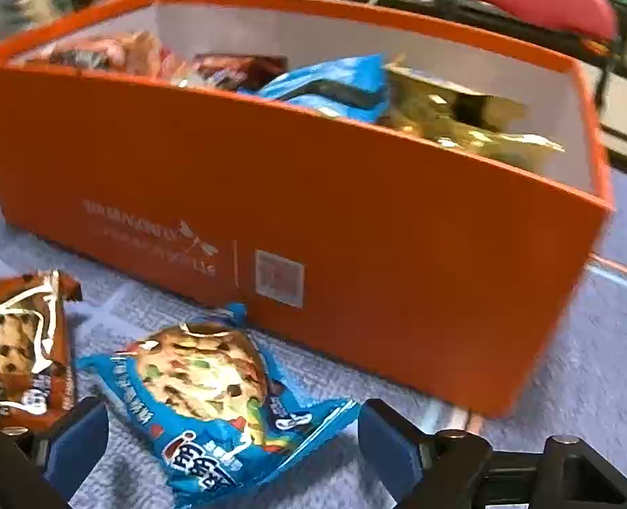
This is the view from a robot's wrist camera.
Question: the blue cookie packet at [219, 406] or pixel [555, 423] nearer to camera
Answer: blue cookie packet at [219, 406]

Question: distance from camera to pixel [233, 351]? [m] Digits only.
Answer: 0.173

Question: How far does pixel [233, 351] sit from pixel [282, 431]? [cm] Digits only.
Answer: 3.3

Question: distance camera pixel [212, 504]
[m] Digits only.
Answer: 0.154

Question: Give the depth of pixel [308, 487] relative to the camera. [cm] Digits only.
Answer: 16.3

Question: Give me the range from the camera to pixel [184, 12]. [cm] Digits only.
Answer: 32.2

